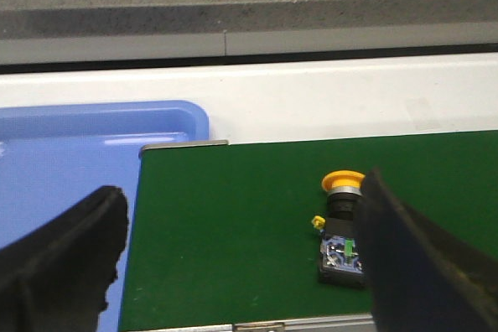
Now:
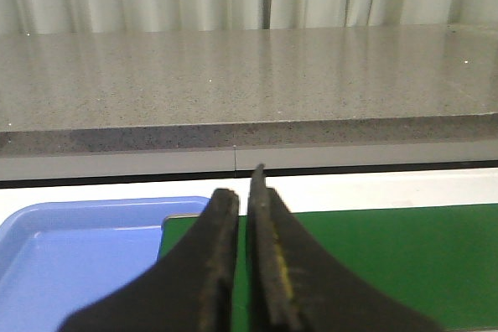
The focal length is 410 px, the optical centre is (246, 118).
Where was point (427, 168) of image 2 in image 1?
[451, 52]
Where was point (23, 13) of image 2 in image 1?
out of view
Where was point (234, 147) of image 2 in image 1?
[224, 32]
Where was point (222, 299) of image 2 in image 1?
on the gripper
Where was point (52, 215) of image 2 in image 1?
[10, 123]
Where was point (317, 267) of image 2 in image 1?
on the gripper
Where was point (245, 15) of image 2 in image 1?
out of view
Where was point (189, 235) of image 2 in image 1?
on the gripper
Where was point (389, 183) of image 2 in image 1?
[405, 73]
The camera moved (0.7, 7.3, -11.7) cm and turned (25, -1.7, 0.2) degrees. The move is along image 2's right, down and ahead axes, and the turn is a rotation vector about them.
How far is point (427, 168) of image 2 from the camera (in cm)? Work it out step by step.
In image 1: (451, 52)
Lens distortion: small
With the camera's turn undone = (451, 52) rotated by (-25, 1.7, -0.2) degrees = (472, 234)
Disparity in y = 234 − 168 = 66 px
Pixels from centre = 234 − 118 = 116 px
Depth = (focal length × move down − pixels from centre × move ahead) / disparity = (410 × 7.3 − 116 × (-11.7)) / 66 = (2993 − (-1357.2)) / 66 = 4350.2 / 66 = 65.9 cm
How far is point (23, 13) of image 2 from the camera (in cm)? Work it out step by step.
In image 1: out of view, so can't triangulate
Depth by eye ≈ 115.1 cm
